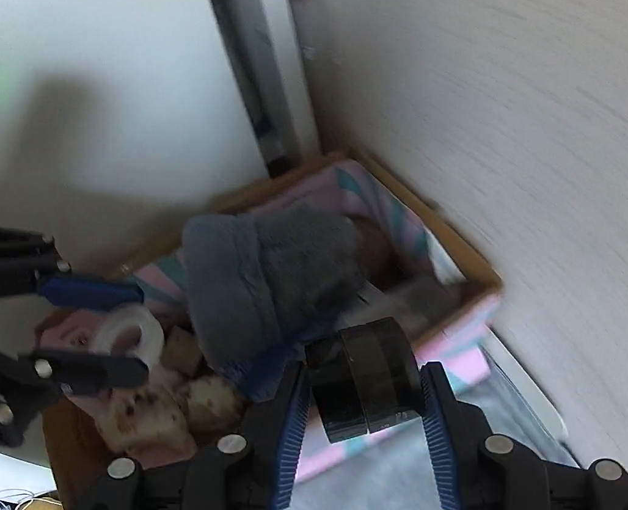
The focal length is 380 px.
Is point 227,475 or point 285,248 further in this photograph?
point 285,248

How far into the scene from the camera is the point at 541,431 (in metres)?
0.22

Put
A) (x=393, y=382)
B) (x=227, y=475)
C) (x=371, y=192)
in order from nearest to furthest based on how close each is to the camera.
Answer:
(x=227, y=475)
(x=393, y=382)
(x=371, y=192)

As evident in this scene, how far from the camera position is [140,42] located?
25.3 cm

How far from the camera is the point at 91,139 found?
268 millimetres

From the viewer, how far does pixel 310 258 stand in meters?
0.24

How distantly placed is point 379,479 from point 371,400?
170 mm

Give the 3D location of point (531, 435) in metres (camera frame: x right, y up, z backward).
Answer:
(0.157, -0.134, -0.219)

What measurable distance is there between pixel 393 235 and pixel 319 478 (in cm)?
19.2

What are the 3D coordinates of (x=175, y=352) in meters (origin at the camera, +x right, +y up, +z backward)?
(-0.108, -0.073, -0.269)

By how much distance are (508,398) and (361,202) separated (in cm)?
19.3

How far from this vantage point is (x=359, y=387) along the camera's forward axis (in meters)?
0.11

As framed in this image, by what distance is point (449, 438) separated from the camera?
0.08 metres

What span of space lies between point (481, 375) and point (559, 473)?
0.693ft

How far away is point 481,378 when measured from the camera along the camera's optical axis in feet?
0.83

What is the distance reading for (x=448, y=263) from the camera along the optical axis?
234 mm

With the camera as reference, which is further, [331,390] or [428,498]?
[428,498]

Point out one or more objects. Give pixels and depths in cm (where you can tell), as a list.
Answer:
- black tape roll (365, 380): 10.9 cm
- white wall (606, 166)
